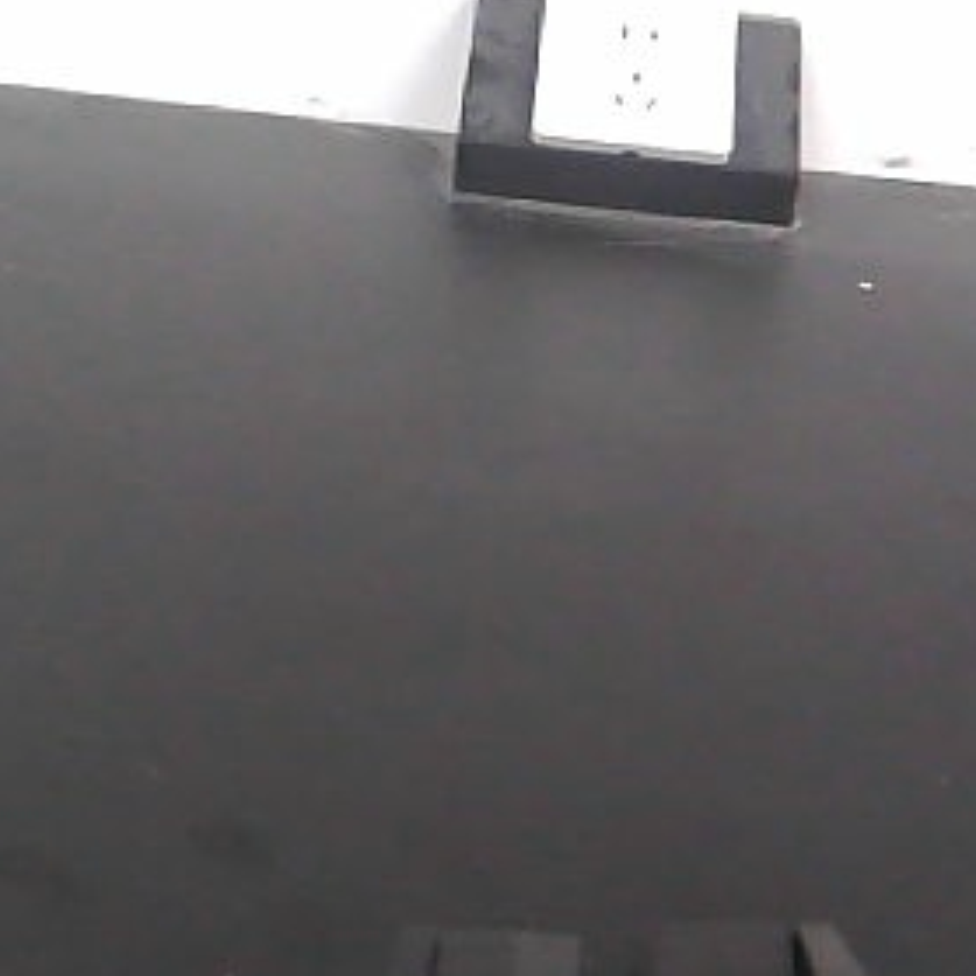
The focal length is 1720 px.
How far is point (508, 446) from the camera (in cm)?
53.6
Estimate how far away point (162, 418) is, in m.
0.527
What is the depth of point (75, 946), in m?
0.331
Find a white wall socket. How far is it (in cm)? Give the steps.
Location: (631, 75)
Edge pixels: (541, 65), (732, 85)
Size in the image = √((732 − 541)² + (85 − 65)²) = 192 px
Physical size ≈ 8.3 cm
Depth = focal length × physical size ÷ size in the image = 1720 × 8.3 ÷ 192 = 74.4 cm
